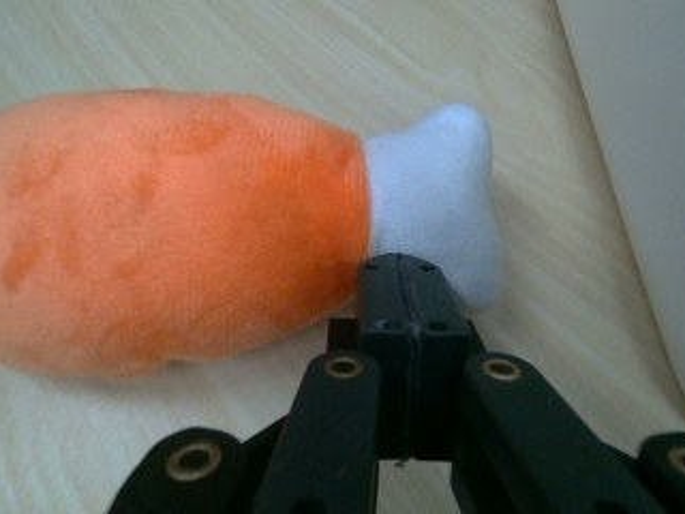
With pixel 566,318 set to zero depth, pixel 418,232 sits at -0.033 m.
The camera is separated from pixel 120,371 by 0.115 m.
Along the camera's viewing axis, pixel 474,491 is 0.067 m out.
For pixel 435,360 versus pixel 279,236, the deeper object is pixel 279,236.
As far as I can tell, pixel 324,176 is 0.093 m from the camera.
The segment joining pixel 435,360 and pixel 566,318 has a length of 0.075 m.
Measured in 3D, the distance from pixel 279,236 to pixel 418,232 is 0.029 m.
